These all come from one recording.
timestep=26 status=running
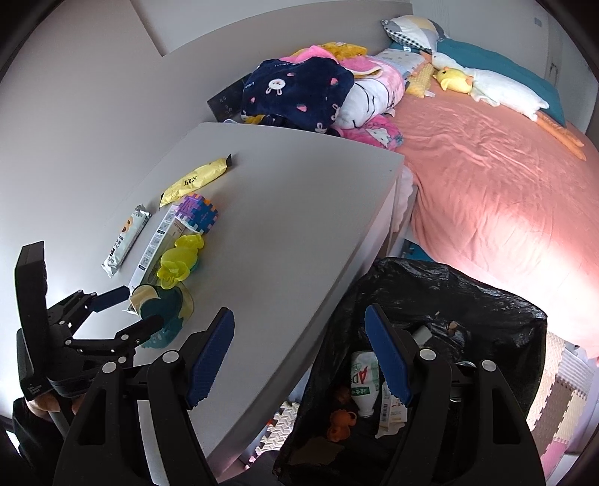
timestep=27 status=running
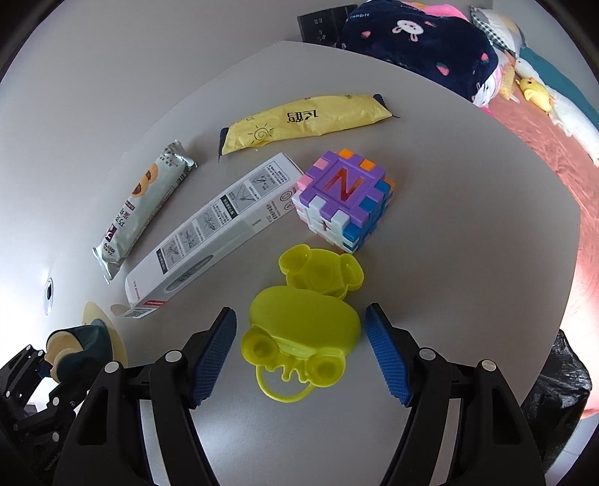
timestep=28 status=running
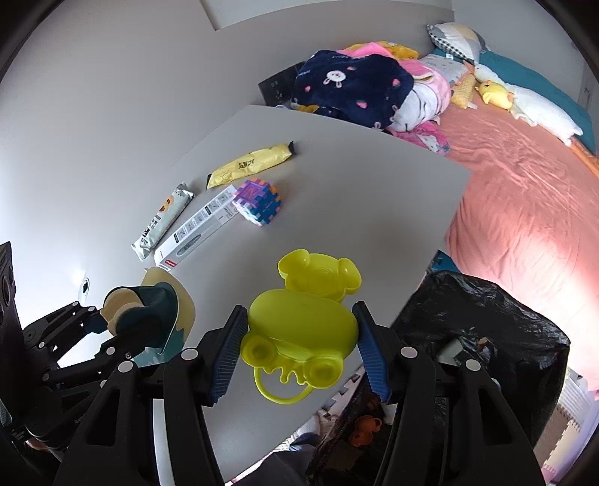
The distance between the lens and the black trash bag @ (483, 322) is 11.2 inches.
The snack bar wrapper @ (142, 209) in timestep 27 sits 6.2 inches from the camera.
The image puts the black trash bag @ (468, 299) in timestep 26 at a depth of 10.4 inches.
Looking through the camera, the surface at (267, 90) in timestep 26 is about 17.2 inches away.
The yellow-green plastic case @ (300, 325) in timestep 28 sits 3.8 inches from the camera.
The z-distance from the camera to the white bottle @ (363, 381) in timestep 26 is 14.8 inches.
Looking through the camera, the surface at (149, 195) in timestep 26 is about 15.1 inches away.
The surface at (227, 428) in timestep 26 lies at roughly 6.7 inches from the camera.
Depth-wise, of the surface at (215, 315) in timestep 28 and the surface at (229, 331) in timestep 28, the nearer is the surface at (229, 331) in timestep 28.
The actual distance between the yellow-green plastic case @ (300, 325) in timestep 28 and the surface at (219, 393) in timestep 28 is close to 1.8 inches.
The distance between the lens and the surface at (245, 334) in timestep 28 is 4.1 inches.
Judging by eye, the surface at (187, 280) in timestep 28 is 10.5 inches from the camera.
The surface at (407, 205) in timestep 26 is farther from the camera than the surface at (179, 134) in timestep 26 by 4.6 inches.
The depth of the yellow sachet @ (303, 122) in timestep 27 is 6.2 inches.
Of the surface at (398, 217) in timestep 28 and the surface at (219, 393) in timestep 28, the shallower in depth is the surface at (219, 393) in timestep 28.
